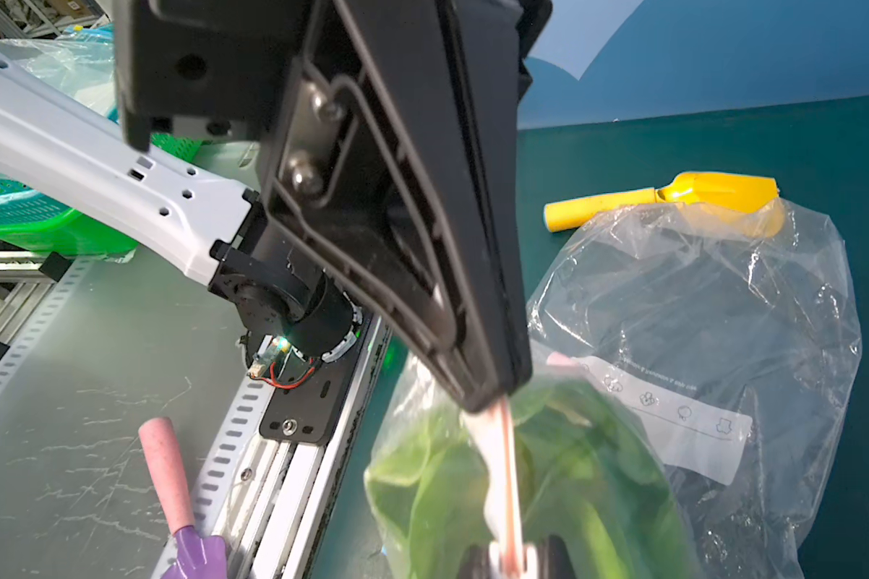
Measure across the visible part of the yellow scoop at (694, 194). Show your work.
Actual size ≈ 21.3 cm
Edges: (543, 209), (776, 187)
Size in the image = √((776 − 543)² + (209 − 187)²) = 234 px
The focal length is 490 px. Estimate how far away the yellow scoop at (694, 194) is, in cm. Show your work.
Distance = focal length × actual size / size in the image = 490 × 21.3 / 234 = 44.6 cm
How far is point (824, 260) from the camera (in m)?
0.388
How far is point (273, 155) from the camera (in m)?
0.119
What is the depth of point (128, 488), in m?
0.452
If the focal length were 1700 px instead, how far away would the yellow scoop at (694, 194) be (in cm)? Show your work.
Distance = focal length × actual size / size in the image = 1700 × 21.3 / 234 = 154.7 cm
